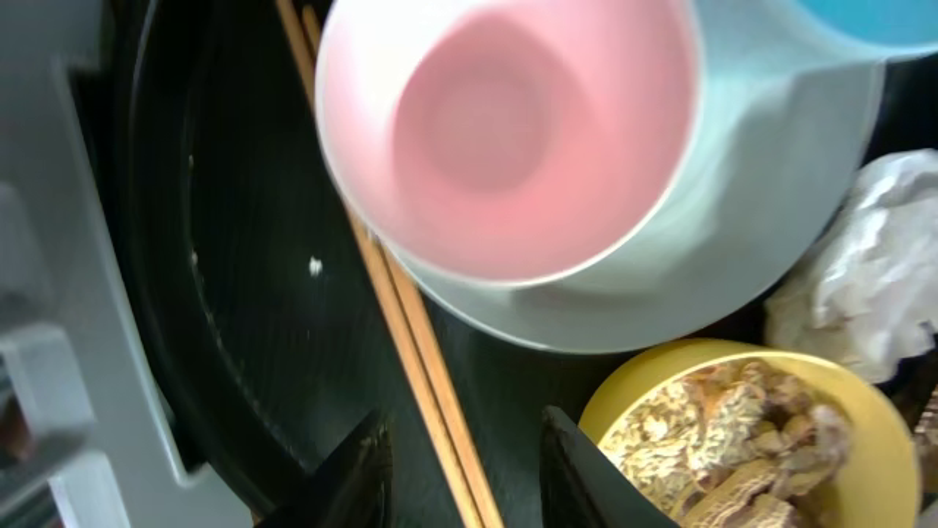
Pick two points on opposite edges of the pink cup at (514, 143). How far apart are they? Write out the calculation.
Real span ≈ 7.4 cm
Opposite edges: (321, 143), (686, 143)
Span in pixels = 686 − 321 = 365 px
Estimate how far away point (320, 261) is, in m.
0.188
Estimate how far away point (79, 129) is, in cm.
14.7
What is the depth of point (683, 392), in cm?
19.3
